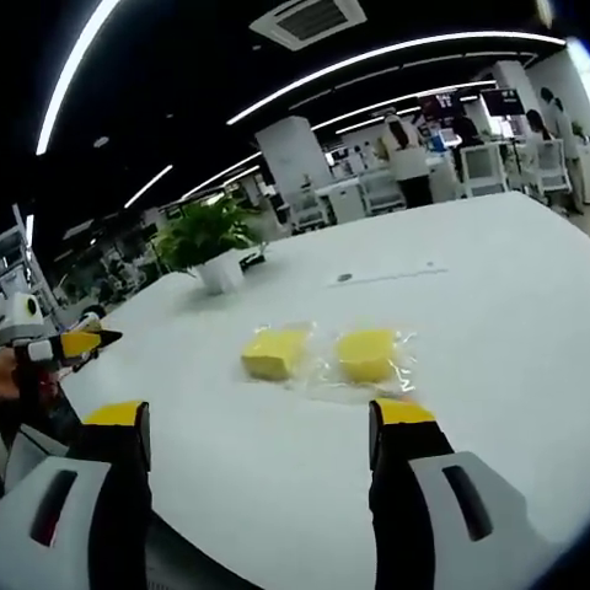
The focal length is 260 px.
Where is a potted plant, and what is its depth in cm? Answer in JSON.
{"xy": [198, 240], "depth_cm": 76.7}
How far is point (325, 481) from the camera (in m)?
0.20
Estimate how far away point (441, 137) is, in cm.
216.7
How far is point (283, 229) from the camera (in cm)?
503.8
